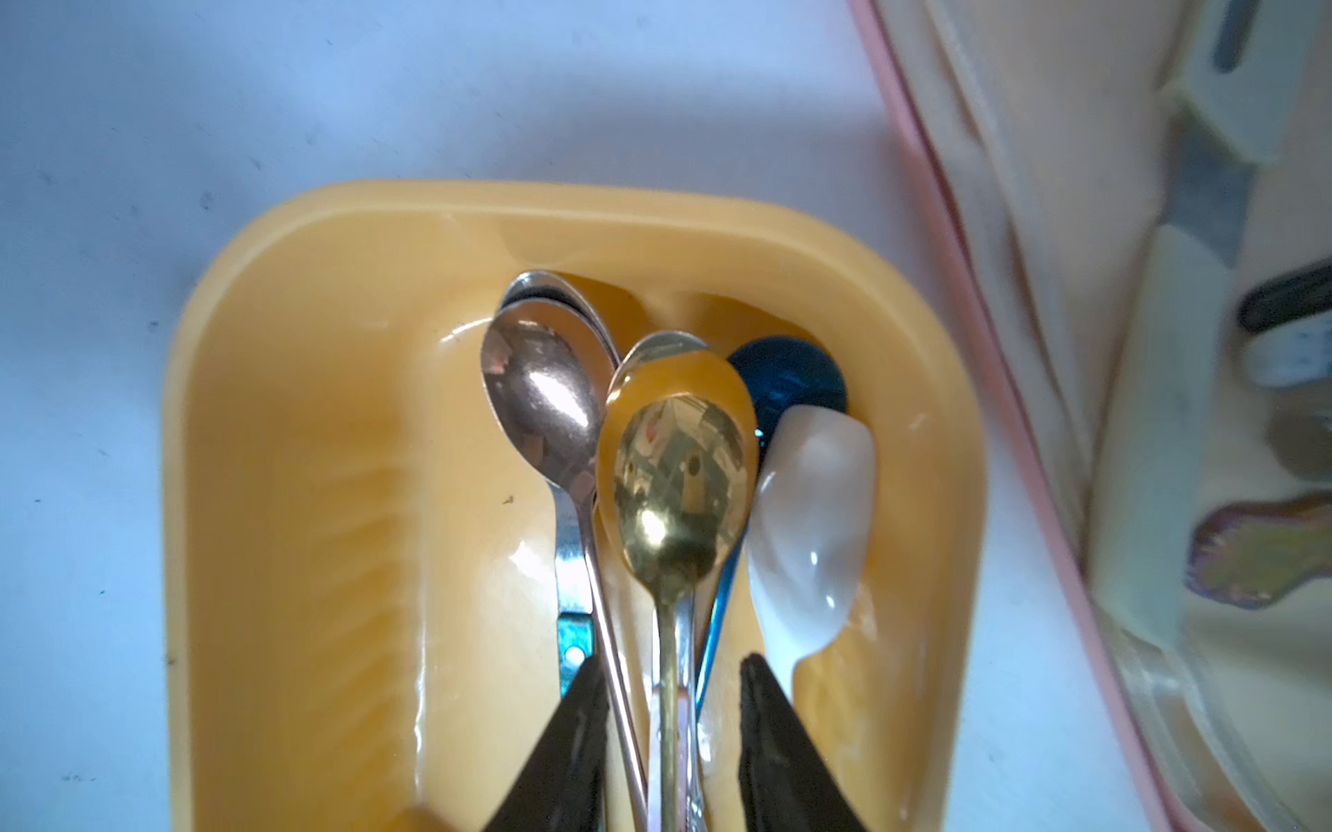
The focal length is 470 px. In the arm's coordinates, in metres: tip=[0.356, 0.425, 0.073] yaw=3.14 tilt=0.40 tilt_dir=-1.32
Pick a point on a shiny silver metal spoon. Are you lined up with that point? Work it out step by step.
Shiny silver metal spoon: pixel (549, 403)
Spot straight below the gripper: (683, 569)
Offset right in the image ~ -0.031 m
Offset up in the image ~ 0.051 m
Image right, in the arm's axes = (cos(yaw), sin(yaw)) = (cos(3.14), sin(3.14)) = (-1.000, 0.002)
Image up, in the arm's axes = (-sin(yaw), cos(yaw)) = (-0.002, -1.000)
Move = offset right * image right + offset up * image up = -0.031 * (-1.000, 0.002) + 0.051 * (-0.002, -1.000) = (0.031, -0.051) m
Target = tip + move = (0.356, 0.425) + (0.031, -0.051) = (0.387, 0.374) m
Distance to move = sqrt(0.031**2 + (-0.051)**2) = 0.060 m
Lined up (within 0.02 m)? 0.060 >= 0.02, so no
